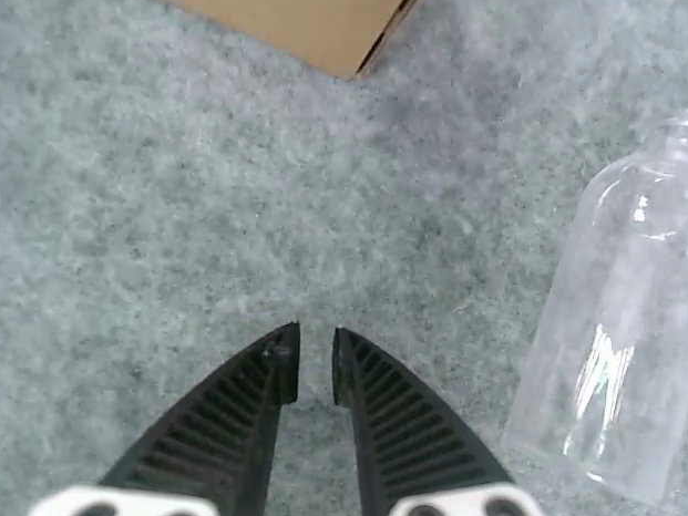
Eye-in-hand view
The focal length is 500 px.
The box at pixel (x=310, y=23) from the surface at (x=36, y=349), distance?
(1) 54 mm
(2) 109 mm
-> 2
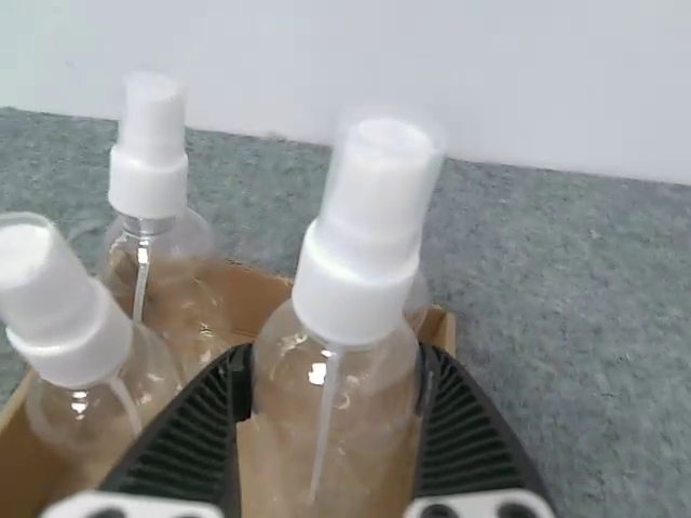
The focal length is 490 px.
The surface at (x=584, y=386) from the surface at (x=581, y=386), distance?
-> 2 mm
